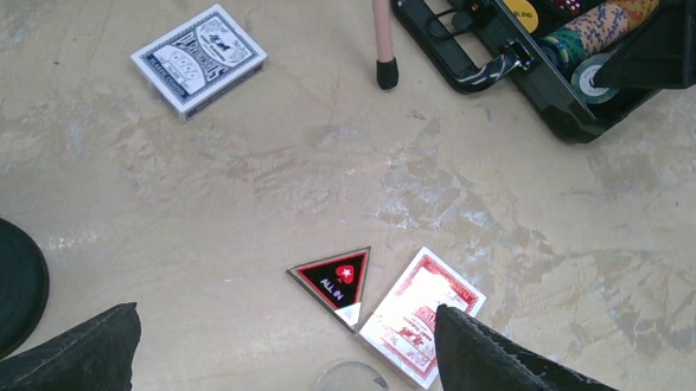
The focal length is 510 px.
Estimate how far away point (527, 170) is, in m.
0.468
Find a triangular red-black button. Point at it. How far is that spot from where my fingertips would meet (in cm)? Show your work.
Where the fingertips would meet: at (286, 315), depth ≈ 14.8 cm
Triangular red-black button: at (332, 277), depth ≈ 39.5 cm
Forward = object depth - fingertip depth = 39.5 - 14.8 = 24.7 cm
Right of the fingertips ≈ 2.2 cm
Down from the fingertips ≈ 1.1 cm
Total distance = √(forward² + right² + down²) = √(24.7² + 2.2² + 1.1²) = 24.8 cm
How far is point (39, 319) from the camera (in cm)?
35.0
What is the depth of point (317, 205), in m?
0.416
